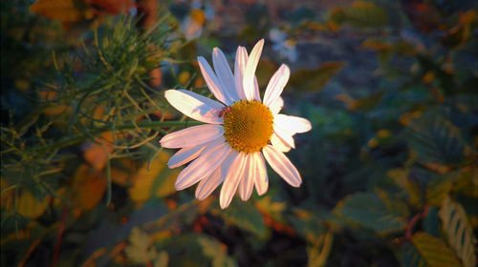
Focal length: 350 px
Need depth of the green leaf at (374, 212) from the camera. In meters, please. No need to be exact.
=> 0.15 m
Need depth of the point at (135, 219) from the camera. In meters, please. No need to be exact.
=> 0.14 m
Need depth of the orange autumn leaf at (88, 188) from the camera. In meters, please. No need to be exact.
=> 0.14 m
